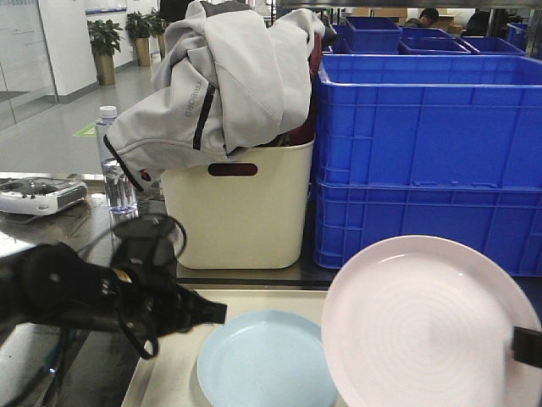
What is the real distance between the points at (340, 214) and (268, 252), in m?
0.137
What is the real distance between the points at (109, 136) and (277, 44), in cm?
26.7
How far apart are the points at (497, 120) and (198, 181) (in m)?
0.455
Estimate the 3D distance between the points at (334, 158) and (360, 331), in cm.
32.5
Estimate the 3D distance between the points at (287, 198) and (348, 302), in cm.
28.7
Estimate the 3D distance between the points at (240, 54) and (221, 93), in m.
0.063
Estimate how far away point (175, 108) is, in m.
0.511
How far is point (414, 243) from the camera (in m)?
0.411
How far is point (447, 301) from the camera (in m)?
0.391
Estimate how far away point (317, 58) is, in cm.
68.5
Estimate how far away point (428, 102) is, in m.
0.607
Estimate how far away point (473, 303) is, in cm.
38.8
